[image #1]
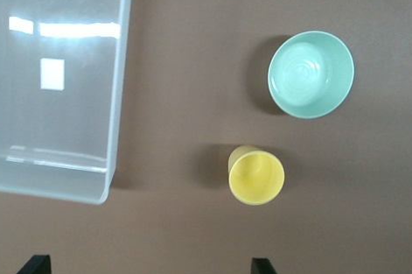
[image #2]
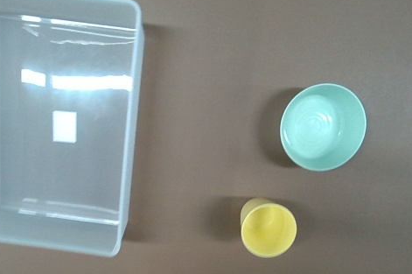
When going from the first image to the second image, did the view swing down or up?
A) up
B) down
A) up
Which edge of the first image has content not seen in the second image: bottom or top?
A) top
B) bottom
B) bottom
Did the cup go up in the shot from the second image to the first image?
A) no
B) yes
B) yes
